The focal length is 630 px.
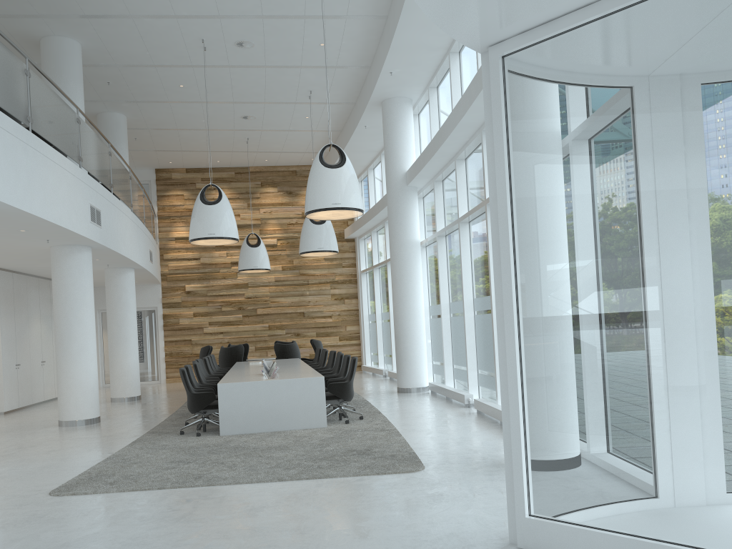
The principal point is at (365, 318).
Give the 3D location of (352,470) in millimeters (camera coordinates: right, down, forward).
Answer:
(-137, 1499, 6239)

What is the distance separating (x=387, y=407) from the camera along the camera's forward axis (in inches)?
435

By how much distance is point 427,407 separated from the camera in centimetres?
1077

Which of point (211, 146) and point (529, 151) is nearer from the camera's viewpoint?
point (529, 151)

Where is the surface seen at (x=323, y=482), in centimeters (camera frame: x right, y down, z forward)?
(-40, 152, 590)

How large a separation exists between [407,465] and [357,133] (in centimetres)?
1096

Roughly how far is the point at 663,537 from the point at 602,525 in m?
0.33

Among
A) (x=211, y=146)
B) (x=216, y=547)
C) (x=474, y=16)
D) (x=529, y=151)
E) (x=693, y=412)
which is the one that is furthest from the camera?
(x=211, y=146)

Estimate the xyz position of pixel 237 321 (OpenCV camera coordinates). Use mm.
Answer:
(-4051, 92, 20016)

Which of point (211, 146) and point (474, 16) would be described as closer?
point (474, 16)

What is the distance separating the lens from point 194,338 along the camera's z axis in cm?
1983

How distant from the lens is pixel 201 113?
15066mm

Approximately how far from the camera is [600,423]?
11.7ft

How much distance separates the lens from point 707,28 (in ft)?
10.2

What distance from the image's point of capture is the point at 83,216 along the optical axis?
10.1m

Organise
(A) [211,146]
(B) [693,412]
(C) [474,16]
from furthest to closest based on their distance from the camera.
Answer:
(A) [211,146] > (C) [474,16] > (B) [693,412]

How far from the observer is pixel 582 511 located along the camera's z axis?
365 cm

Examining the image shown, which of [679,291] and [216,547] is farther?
[216,547]

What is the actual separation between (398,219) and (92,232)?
588cm

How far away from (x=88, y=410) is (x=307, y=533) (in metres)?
7.79

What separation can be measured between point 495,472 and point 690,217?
3357 millimetres

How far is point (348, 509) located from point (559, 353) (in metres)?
2.20

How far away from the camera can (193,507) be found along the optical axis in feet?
17.3
